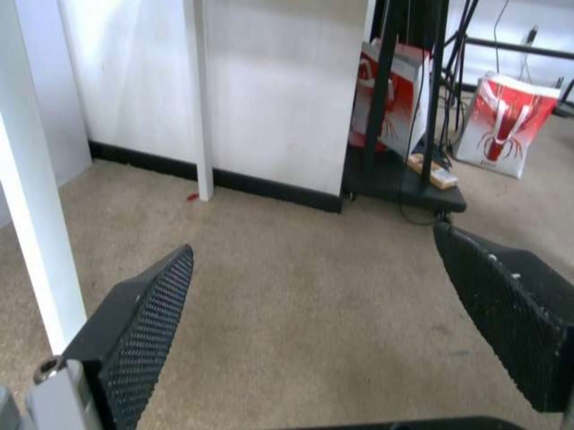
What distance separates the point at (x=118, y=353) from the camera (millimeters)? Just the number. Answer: 72
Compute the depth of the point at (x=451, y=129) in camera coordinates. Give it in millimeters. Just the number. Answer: 1773
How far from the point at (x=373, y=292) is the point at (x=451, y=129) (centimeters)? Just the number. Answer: 141.6
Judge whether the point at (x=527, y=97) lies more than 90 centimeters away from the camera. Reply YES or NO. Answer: YES
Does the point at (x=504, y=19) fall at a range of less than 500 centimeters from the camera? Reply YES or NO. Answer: YES
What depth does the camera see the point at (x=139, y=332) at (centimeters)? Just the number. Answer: 8.1
